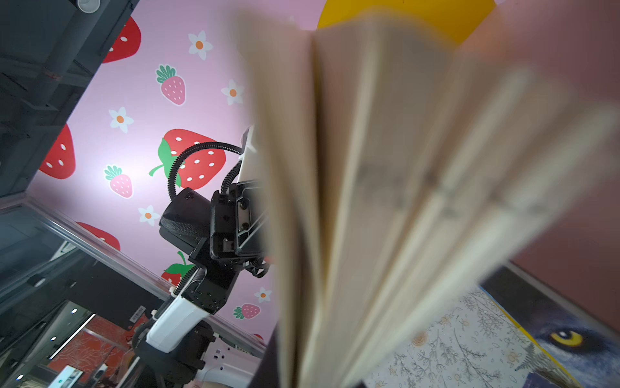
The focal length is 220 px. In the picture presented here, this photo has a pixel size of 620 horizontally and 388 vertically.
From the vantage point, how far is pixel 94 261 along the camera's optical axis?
745 millimetres

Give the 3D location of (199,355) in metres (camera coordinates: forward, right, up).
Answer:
(0.437, -0.215, -0.314)

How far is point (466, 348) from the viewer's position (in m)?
0.404

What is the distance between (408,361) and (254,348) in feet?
1.901

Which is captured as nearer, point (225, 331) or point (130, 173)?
point (130, 173)

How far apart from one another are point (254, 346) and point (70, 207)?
28.89 inches

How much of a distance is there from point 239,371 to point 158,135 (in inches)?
23.50

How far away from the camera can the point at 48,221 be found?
2.058 feet

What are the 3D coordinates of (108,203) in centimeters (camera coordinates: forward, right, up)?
(65.4, -59.9, -4.0)

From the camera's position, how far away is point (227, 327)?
796 millimetres

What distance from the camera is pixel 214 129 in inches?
24.78

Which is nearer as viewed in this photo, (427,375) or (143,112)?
(427,375)

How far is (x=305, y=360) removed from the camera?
69mm

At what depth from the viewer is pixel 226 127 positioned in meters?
0.631

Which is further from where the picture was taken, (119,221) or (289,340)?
(119,221)

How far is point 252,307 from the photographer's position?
0.795 metres

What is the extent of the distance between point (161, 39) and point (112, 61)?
0.457ft

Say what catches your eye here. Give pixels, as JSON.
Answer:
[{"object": "raised navy book", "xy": [385, 202]}]
